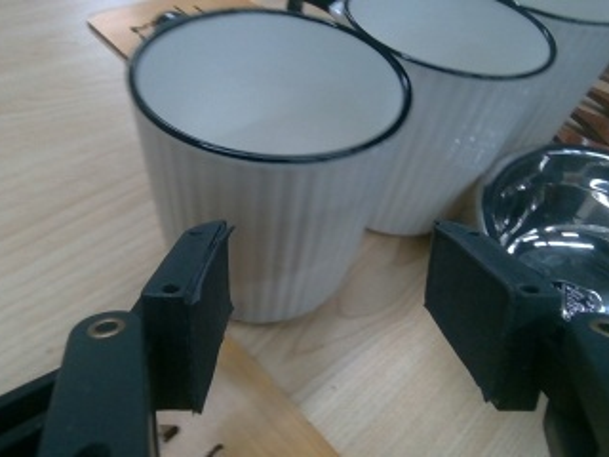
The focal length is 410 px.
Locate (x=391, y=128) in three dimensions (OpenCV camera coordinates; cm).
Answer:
(2.5, -2.9, 12.1)

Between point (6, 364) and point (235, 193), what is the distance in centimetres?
12.1

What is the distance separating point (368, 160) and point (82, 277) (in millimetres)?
140

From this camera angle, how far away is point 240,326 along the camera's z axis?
0.178m

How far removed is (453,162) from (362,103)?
0.057 metres

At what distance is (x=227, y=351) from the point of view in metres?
0.167

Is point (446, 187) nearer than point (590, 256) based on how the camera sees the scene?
Yes

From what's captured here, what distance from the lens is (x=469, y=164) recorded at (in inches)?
7.43

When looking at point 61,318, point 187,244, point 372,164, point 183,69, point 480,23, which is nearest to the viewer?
point 187,244

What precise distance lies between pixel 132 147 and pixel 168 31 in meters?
0.116

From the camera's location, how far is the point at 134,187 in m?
0.221

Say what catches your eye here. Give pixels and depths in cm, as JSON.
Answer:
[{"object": "bowl", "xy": [596, 219], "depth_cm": 22.3}]

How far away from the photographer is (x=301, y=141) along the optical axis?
0.172 m

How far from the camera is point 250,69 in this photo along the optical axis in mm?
161

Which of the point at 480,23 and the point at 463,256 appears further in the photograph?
the point at 480,23

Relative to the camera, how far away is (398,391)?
173mm

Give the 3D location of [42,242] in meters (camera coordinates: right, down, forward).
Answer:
(-0.125, 0.007, 0.191)

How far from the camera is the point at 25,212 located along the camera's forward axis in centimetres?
20.0
